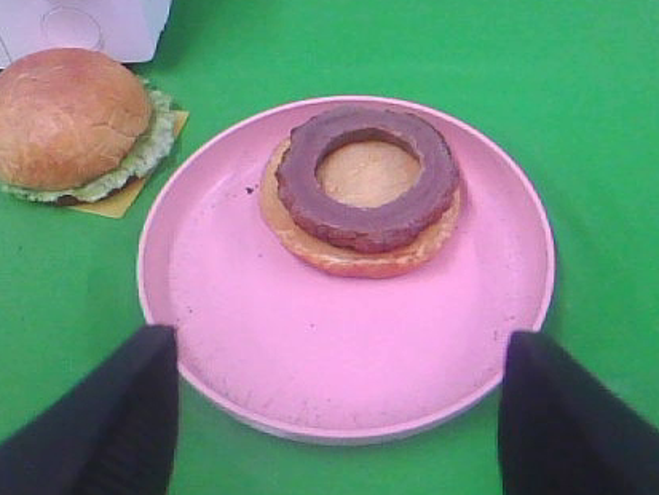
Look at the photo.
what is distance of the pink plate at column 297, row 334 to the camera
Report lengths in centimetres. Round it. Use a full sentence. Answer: Measured from the camera, the pink plate at column 297, row 334 is 39 cm away.
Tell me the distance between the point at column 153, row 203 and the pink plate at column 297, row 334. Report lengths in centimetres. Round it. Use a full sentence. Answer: The direct distance between the point at column 153, row 203 and the pink plate at column 297, row 334 works out to 12 cm.
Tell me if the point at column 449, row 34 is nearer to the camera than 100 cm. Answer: yes
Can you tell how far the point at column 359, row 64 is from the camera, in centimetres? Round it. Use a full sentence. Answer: Looking through the camera, the point at column 359, row 64 is about 51 cm away.
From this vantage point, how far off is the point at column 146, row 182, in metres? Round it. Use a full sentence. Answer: From where the picture was taken, the point at column 146, row 182 is about 0.46 m away.
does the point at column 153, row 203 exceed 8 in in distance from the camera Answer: yes
